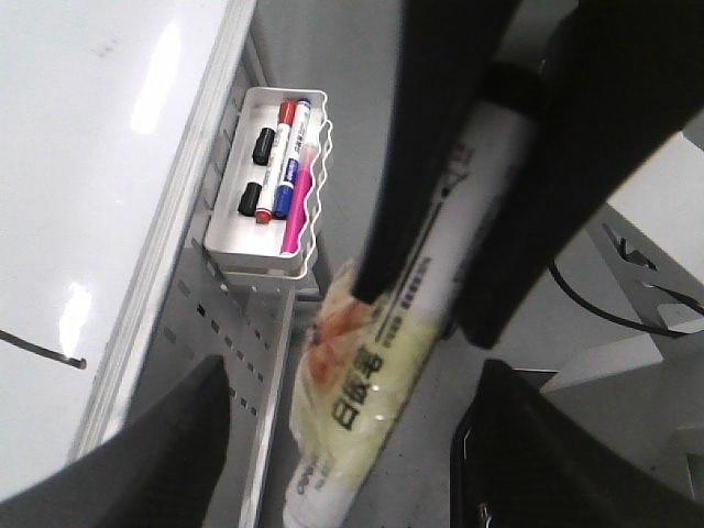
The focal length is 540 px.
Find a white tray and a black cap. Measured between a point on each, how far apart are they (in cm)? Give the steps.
White tray: pixel (245, 246), depth: about 49.2 cm
Black cap: pixel (250, 197), depth: about 51.5 cm
Difference in the image plane: about 4.7 cm
Depth difference = 51.5 - 49.2 = 2.3 cm
Distance = sqrt(difference in the image plane^2 + depth difference^2) = sqrt(4.7^2 + 2.3^2) = 5.2 cm
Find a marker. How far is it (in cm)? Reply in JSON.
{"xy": [287, 109], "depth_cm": 57.2}
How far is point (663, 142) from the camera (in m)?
0.091
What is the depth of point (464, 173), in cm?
10.2
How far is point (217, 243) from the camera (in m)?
0.482
